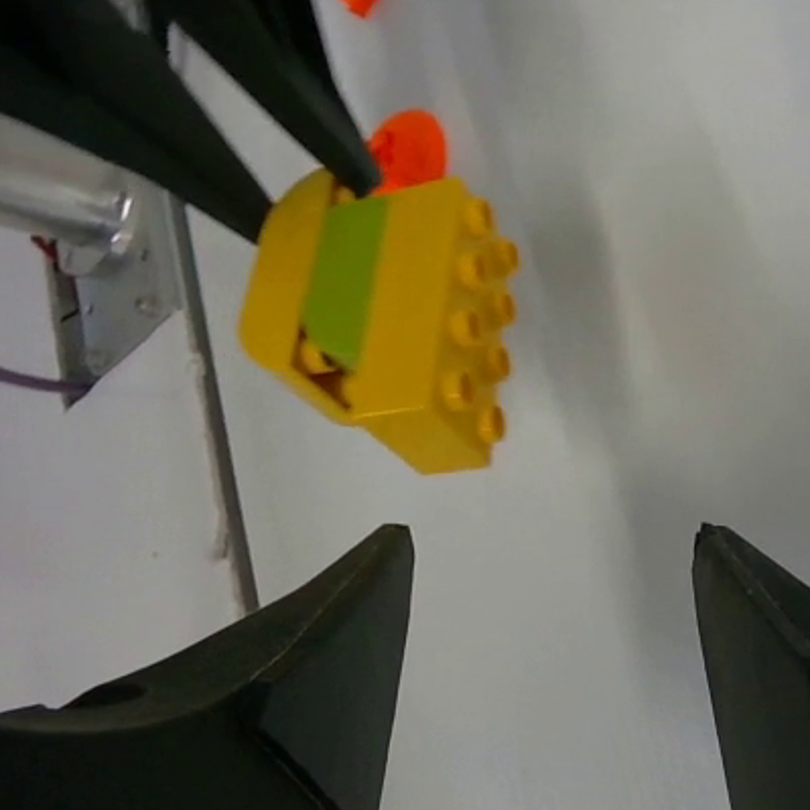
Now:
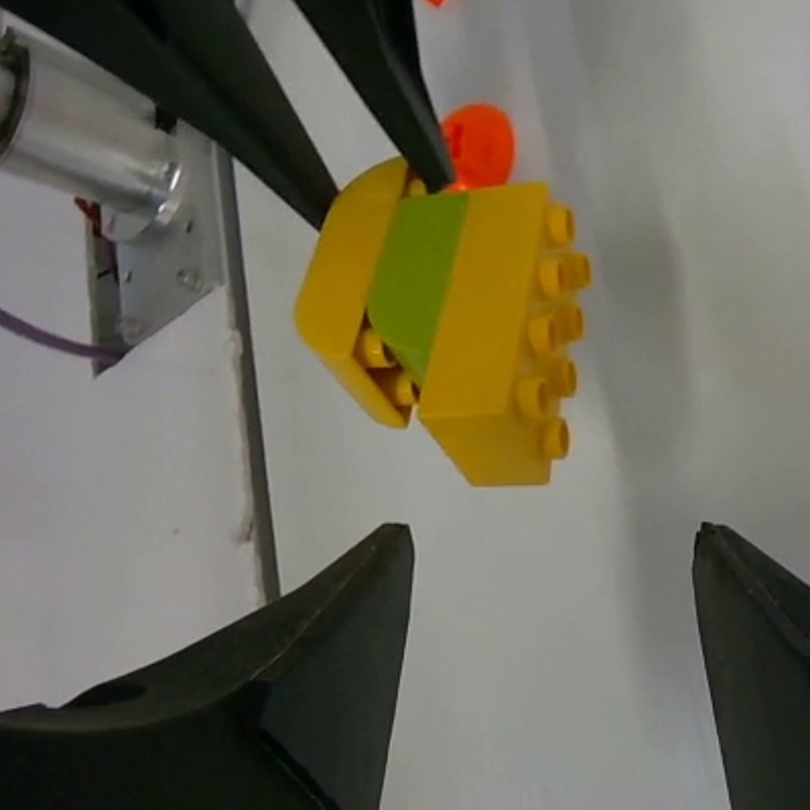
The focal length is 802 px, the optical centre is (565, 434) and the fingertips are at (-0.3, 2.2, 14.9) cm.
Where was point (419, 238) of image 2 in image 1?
[347, 244]
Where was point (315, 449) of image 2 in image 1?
[282, 461]
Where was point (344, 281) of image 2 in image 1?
[281, 292]
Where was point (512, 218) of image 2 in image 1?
[430, 215]
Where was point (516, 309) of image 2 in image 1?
[436, 303]
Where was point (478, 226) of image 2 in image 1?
[399, 226]
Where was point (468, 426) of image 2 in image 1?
[406, 420]
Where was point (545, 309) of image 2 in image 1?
[466, 301]
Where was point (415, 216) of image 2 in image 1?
[342, 223]
